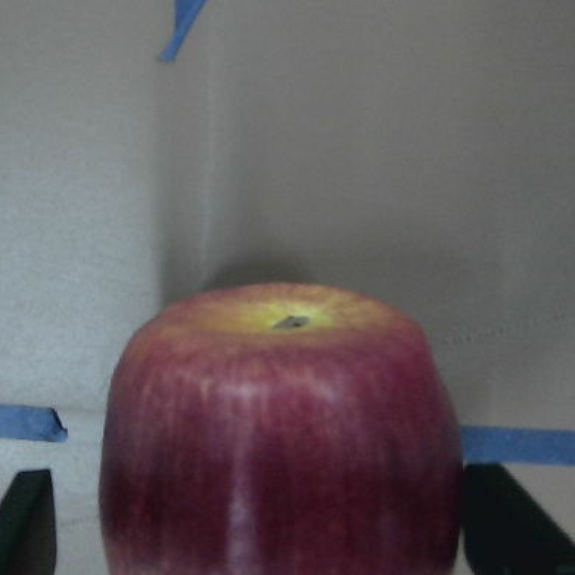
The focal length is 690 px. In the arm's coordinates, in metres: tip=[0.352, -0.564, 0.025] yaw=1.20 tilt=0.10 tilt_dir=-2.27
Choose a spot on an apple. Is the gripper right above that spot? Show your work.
Apple: pixel (283, 456)
Where the gripper would land: (254, 482)
Offset right in the picture ≈ 0.007 m
Offset up in the picture ≈ 0.022 m
Picture right, in the arm's axes = (cos(yaw), sin(yaw)) = (cos(1.20), sin(1.20)) = (0.362, 0.932)
Picture up, in the arm's axes = (-sin(yaw), cos(yaw)) = (-0.932, 0.362)
Move = offset right × picture right + offset up × picture up = 0.007 × (0.362, 0.932) + 0.022 × (-0.932, 0.362) = (-0.018, 0.014) m
Goal = tip + move = (0.352, -0.564) + (-0.018, 0.014) = (0.334, -0.550) m
Distance to move = √((-0.018)² + 0.014²) = 0.023 m
Lined up (within 0.02 m)? 0.023 ≥ 0.02, so no
